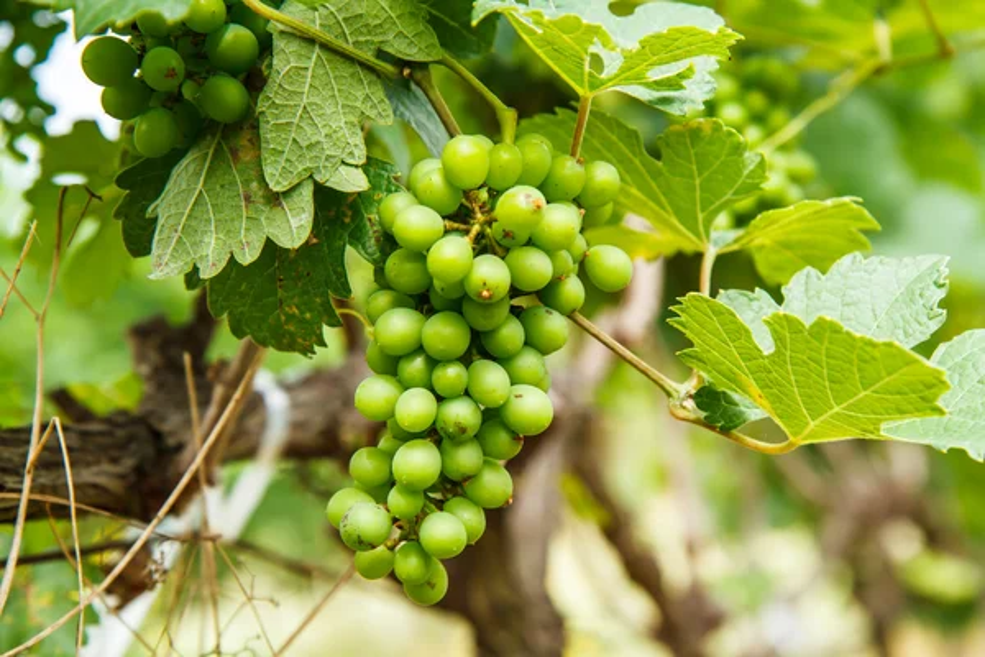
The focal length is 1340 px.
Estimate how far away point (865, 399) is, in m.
0.410
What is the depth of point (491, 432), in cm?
42.7
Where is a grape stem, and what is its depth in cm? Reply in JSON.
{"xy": [486, 94], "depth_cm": 44.8}
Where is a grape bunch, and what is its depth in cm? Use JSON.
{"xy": [465, 345], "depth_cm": 41.8}
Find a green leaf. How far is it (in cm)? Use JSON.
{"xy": [810, 373], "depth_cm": 41.7}
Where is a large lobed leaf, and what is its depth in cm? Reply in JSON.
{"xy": [668, 179], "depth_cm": 50.9}
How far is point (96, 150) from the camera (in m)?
0.593
